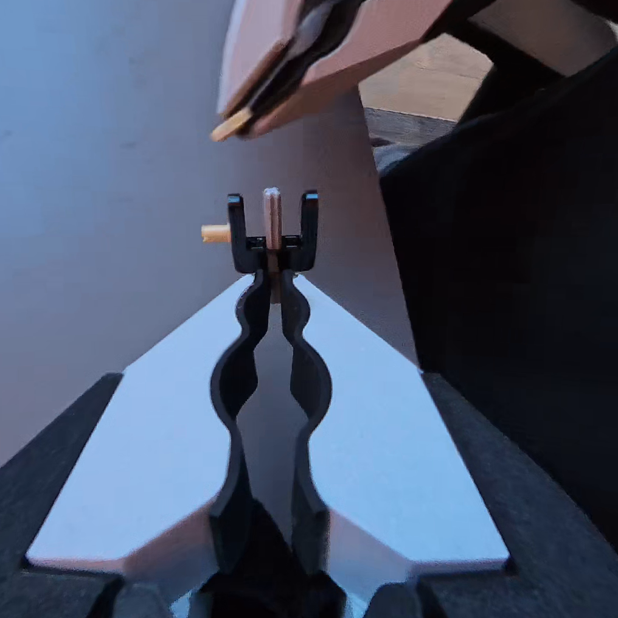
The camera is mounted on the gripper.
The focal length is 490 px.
what is distance between the point at (42, 340) and the short grey pin at (270, 213)
3.3 inches
So how far away from us is the point at (8, 393) in this picture?
5.5 inches
nearer the camera? the short grey pin at (270, 213) or the point at (521, 328)
the short grey pin at (270, 213)
Where along the depth axis is the tan peg at (213, 233), counting from the camera?
5.4 inches
what depth is the point at (139, 550) at
2.4 inches
